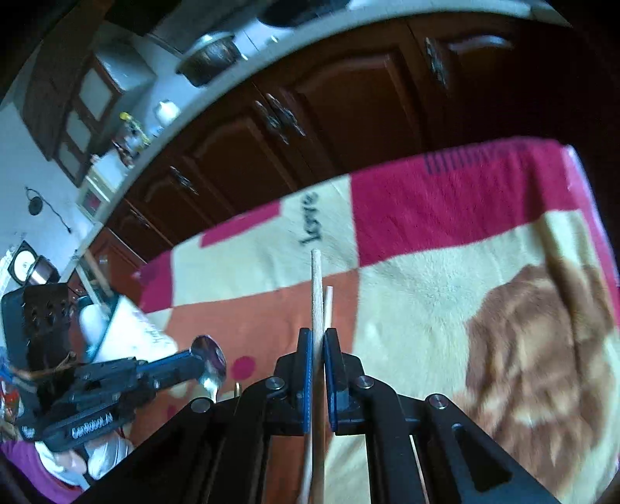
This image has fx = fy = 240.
Check: the spot at pixel (306, 408) nearer than 10 centimeters to camera?
Yes
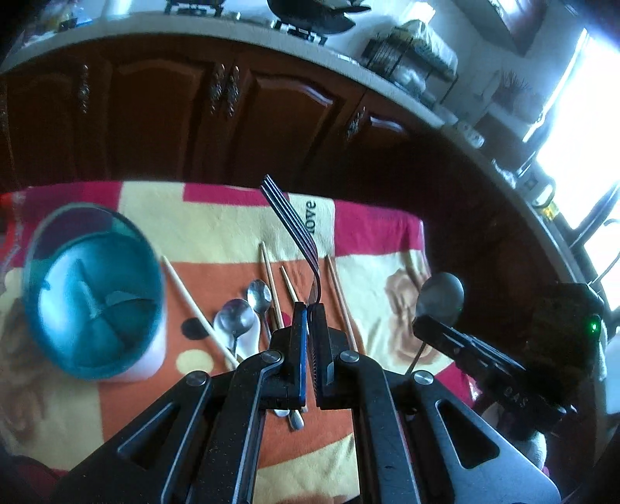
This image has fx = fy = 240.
Check: the spot at pixel (195, 145) nearer than 100 centimeters to camera?
Yes
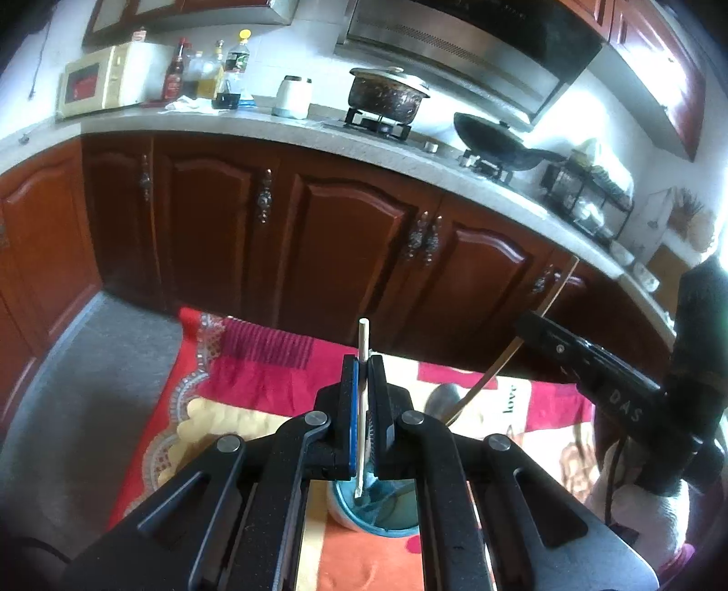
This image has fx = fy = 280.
Check: the spot at pixel (436, 134) nearer than 200 centimeters to camera?
Yes
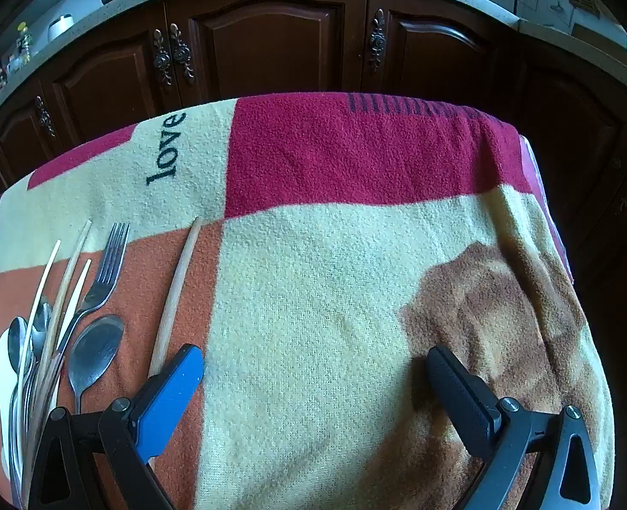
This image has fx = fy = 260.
Check: the spot at pixel (353, 76) nearer than 90 centimeters to camera?
Yes
